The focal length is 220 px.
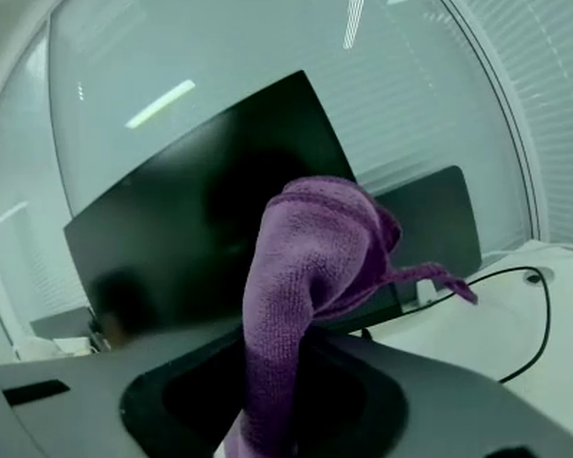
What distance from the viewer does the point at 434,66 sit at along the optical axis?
1.137 ft

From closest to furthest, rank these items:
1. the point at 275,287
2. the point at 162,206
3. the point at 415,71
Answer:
the point at 275,287, the point at 162,206, the point at 415,71

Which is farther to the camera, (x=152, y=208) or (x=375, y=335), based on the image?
(x=375, y=335)

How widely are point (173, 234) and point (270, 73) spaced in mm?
380

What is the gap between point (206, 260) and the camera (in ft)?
1.004

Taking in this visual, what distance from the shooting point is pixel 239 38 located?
0.386 meters

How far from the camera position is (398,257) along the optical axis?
39.1 centimetres

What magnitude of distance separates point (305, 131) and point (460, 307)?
1.381 ft

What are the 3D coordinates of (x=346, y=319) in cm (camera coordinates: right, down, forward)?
(8.3, 12.5, 28.6)

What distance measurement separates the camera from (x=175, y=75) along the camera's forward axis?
0.421 m

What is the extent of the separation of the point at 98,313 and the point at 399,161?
29.07 inches

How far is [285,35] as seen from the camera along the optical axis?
0.374 meters

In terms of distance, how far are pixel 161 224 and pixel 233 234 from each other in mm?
124

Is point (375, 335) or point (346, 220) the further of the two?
point (375, 335)

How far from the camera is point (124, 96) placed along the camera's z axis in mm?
449

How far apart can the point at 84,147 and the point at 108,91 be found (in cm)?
19.6

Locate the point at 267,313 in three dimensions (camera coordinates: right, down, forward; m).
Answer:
(-0.007, 0.032, 0.079)

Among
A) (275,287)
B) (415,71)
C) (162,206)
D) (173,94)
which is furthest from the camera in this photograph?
(173,94)

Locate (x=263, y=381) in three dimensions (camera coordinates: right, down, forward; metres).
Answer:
(-0.009, 0.064, 0.082)

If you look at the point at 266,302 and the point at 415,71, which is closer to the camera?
the point at 266,302

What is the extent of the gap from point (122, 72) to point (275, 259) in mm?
740

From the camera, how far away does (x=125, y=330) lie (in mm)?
373

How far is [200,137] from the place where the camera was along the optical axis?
27.6 centimetres
